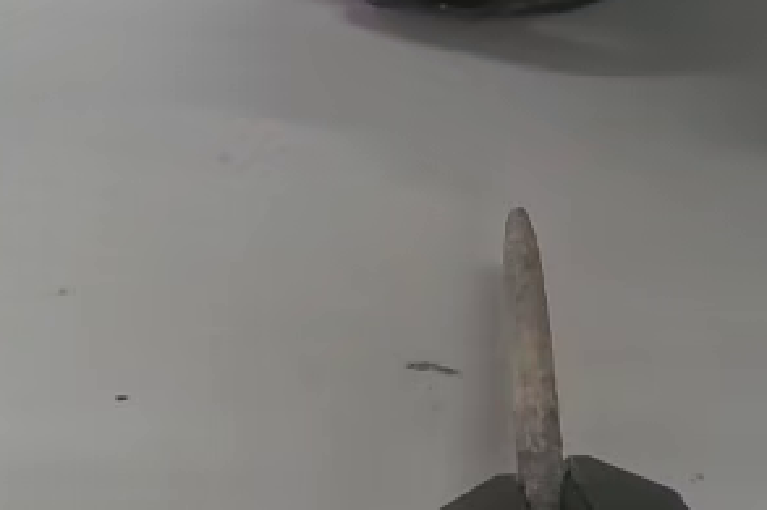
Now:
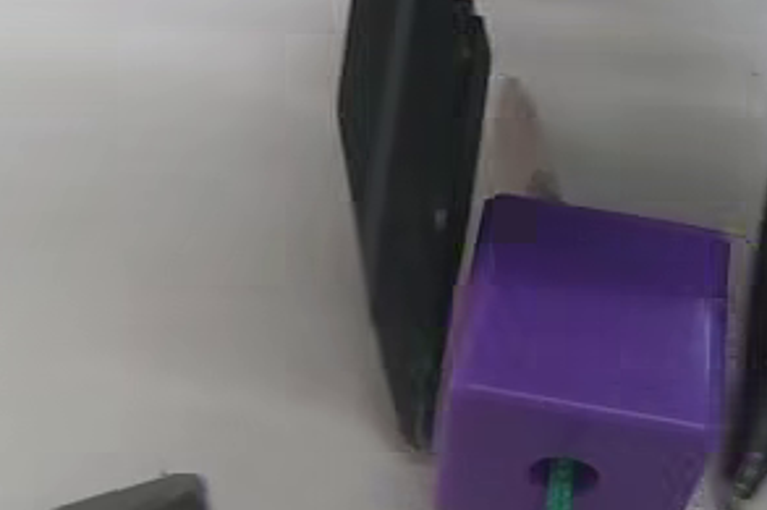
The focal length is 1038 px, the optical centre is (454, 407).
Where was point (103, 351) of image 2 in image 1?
[144, 53]
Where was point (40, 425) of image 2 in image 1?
[88, 113]
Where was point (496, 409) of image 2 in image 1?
moved
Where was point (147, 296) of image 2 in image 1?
[185, 8]
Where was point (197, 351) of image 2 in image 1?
[232, 55]
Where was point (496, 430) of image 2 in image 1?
moved
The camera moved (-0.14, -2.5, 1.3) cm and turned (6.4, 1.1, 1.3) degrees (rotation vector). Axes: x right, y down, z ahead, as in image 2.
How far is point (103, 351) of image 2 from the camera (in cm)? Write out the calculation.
In image 1: (144, 53)
Lens distortion: small
With the camera's turn undone = (144, 53) rotated by (-6.4, -1.1, -1.3) degrees = (126, 184)
Shift in y = 184 - 351 = -167 px
Pixels from centre = 184 - 407 = -223 px
Depth = (focal length · move down - pixels from centre · move ahead) / shift = (1038 · (-2.5) - (-223) · 1.3) / (-167) = (-2595 - (-289.9)) / (-167) = -2305.1 / (-167) = 13.8 cm
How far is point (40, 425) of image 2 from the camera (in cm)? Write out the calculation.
In image 1: (88, 113)
Lens distortion: small
With the camera's turn undone = (88, 113) rotated by (-6.4, -1.1, -1.3) degrees = (69, 242)
Shift in y = 242 - 425 = -183 px
Pixels from centre = 242 - 407 = -165 px
Depth = (focal length · move down - pixels from centre · move ahead) / shift = (1038 · (-2.5) - (-165) · 1.3) / (-183) = (-2595 - (-214.5)) / (-183) = -2380.5 / (-183) = 13.0 cm
